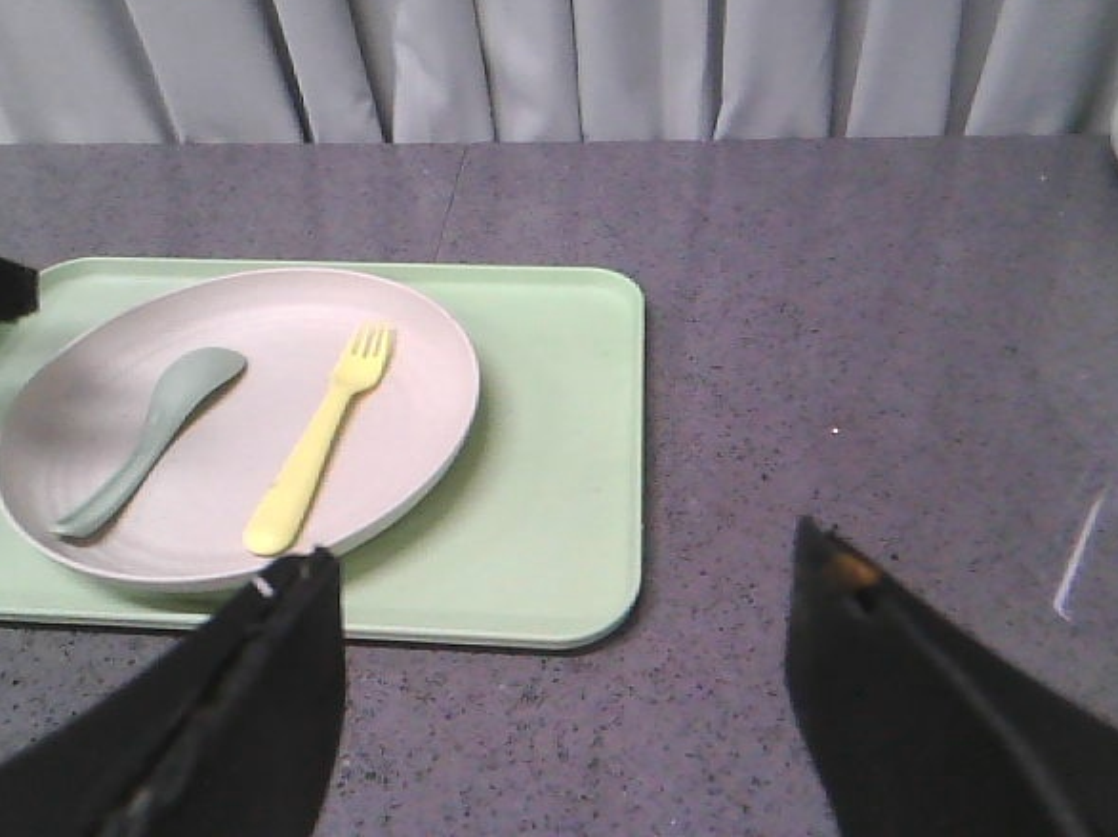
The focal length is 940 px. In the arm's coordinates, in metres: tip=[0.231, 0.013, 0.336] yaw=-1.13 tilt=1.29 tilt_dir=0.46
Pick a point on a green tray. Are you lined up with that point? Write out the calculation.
Green tray: pixel (519, 551)
Where the gripper would land if lowered straight down: below the image
Error right in the image ≈ -0.030 m
Error up in the image ≈ 0.204 m
Image right, in the arm's axes = (cos(yaw), sin(yaw)) = (cos(-1.13), sin(-1.13)) = (0.427, -0.904)
Image up, in the arm's axes = (-sin(yaw), cos(yaw)) = (0.904, 0.427)
Move = error right * image right + error up * image up = -0.030 * (0.427, -0.904) + 0.204 * (0.904, 0.427) = (0.172, 0.114) m
New position = tip + move = (0.231, 0.013) + (0.172, 0.114) = (0.403, 0.127) m
Length of the move = sqrt(0.172^2 + 0.114^2) = 0.206 m
Lined up (within 0.02 m)? 0.206 >= 0.02, so no
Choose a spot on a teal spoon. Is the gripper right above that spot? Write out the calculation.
Teal spoon: pixel (201, 370)
Where the gripper would land if lowered straight down: below the image
Error right in the image ≈ -0.195 m
Error up in the image ≈ 0.314 m
Image right, in the arm's axes = (cos(yaw), sin(yaw)) = (cos(-1.13), sin(-1.13)) = (0.427, -0.904)
Image up, in the arm's axes = (-sin(yaw), cos(yaw)) = (0.904, 0.427)
Move = error right * image right + error up * image up = -0.195 * (0.427, -0.904) + 0.314 * (0.904, 0.427) = (0.201, 0.310) m
New position = tip + move = (0.231, 0.013) + (0.201, 0.310) = (0.432, 0.323) m
Length of the move = sqrt(0.201^2 + 0.310^2) = 0.369 m
Lined up (within 0.02 m)? 0.369 >= 0.02, so no
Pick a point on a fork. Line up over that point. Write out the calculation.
Fork: pixel (273, 527)
Where the gripper would land if lowered straight down: below the image
Error right in the image ≈ -0.141 m
Error up in the image ≈ 0.220 m
Image right, in the arm's axes = (cos(yaw), sin(yaw)) = (cos(-1.13), sin(-1.13)) = (0.427, -0.904)
Image up, in the arm's axes = (-sin(yaw), cos(yaw)) = (0.904, 0.427)
Move = error right * image right + error up * image up = -0.141 * (0.427, -0.904) + 0.220 * (0.904, 0.427) = (0.139, 0.221) m
New position = tip + move = (0.231, 0.013) + (0.139, 0.221) = (0.370, 0.234) m
Length of the move = sqrt(0.139^2 + 0.221^2) = 0.261 m
Lined up before the move (within 0.02 m)? 0.261 >= 0.02, so no
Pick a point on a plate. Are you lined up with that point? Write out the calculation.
Plate: pixel (75, 418)
Where the gripper would land if lowered straight down: below the image
Error right in the image ≈ -0.252 m
Error up in the image ≈ 0.287 m
Image right, in the arm's axes = (cos(yaw), sin(yaw)) = (cos(-1.13), sin(-1.13)) = (0.427, -0.904)
Image up, in the arm's axes = (-sin(yaw), cos(yaw)) = (0.904, 0.427)
Move = error right * image right + error up * image up = -0.252 * (0.427, -0.904) + 0.287 * (0.904, 0.427) = (0.152, 0.350) m
New position = tip + move = (0.231, 0.013) + (0.152, 0.350) = (0.383, 0.363) m
Length of the move = sqrt(0.152^2 + 0.350^2) = 0.382 m
Lined up (within 0.02 m)? 0.382 >= 0.02, so no
